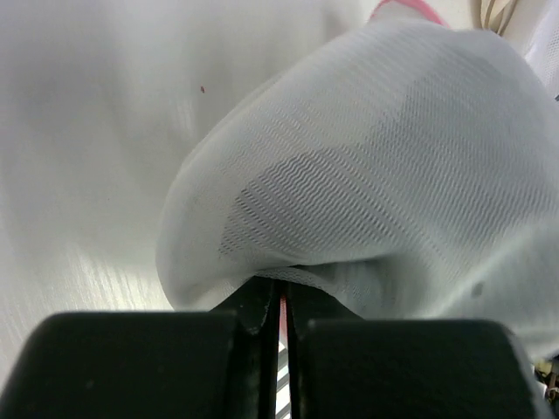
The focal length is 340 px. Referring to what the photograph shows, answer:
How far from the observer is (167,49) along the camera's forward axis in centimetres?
18.1

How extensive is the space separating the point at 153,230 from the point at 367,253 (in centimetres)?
13.1

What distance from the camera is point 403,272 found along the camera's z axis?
106 mm

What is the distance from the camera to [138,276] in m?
0.187

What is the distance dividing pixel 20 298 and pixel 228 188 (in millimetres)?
121

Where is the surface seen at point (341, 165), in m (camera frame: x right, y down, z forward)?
(0.016, -0.013, 0.095)

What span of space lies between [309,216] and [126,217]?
12.1cm

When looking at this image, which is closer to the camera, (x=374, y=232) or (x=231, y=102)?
(x=374, y=232)

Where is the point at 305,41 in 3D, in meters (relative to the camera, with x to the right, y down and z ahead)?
(0.016, -0.126, 0.253)

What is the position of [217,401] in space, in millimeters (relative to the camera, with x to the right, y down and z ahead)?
(-6, 18, 32)

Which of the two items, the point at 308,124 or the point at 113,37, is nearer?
the point at 308,124

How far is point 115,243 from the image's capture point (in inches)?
6.93

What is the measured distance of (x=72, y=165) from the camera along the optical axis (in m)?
0.157

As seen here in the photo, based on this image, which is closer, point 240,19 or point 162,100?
point 162,100

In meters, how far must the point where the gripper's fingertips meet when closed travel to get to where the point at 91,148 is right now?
0.103

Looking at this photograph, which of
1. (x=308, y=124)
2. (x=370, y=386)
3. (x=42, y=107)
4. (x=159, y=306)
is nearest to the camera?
(x=370, y=386)

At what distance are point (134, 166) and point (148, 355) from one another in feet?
0.537

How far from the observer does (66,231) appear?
0.159 meters

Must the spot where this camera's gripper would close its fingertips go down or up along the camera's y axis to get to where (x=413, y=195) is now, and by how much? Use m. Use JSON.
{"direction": "up", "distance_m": 0.023}

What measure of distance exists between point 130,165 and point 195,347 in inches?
6.45

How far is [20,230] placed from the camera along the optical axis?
14.6 cm

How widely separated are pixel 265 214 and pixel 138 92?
11.9 centimetres

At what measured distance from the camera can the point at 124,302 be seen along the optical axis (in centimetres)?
18.4

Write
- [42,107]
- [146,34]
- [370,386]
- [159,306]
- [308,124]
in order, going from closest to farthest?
[370,386]
[308,124]
[42,107]
[146,34]
[159,306]

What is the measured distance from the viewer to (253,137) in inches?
3.90

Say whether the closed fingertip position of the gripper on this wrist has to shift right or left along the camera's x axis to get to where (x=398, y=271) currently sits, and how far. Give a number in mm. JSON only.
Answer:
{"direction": "right", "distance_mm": 37}

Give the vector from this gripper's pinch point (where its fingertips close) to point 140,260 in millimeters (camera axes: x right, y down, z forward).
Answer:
(-77, 8, 37)
